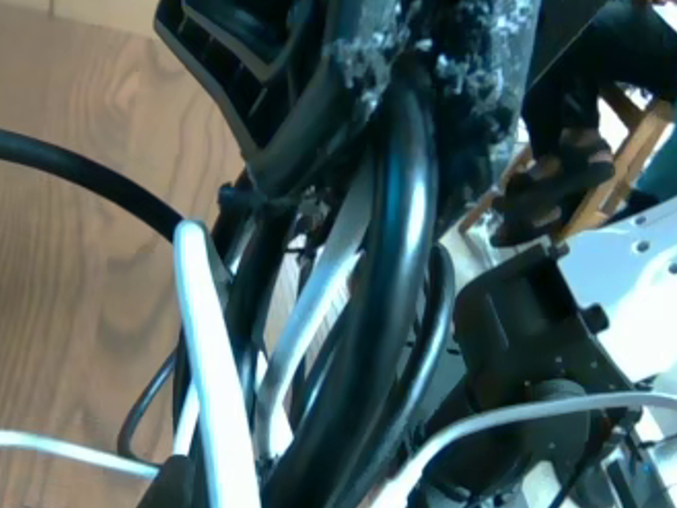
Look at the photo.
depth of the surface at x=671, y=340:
32.7 centimetres
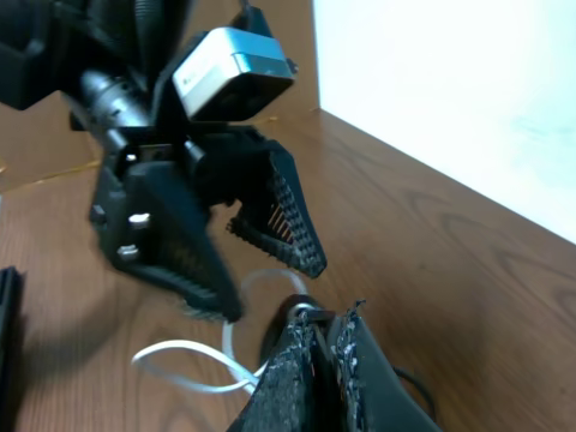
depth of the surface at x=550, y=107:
50.7 centimetres
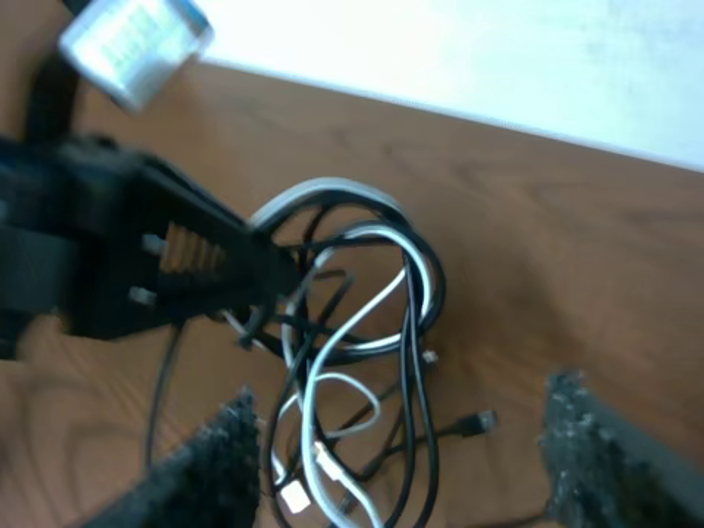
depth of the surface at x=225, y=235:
18.8 centimetres
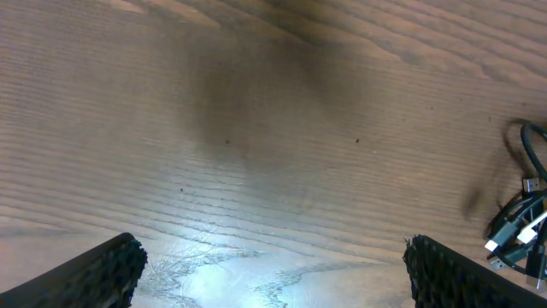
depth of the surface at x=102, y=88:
21.9 centimetres
